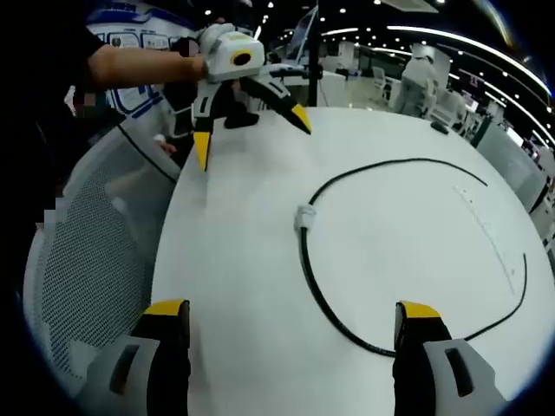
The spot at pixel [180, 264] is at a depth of 19.3 centimeters.
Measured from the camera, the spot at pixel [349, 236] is 21.6 centimeters away.
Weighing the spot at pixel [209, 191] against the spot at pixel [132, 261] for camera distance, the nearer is the spot at pixel [132, 261].
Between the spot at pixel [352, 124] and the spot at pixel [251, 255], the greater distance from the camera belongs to the spot at pixel [352, 124].
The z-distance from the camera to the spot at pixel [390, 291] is 16.7 centimeters.
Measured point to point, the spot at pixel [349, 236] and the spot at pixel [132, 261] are 28.6 centimeters apart.
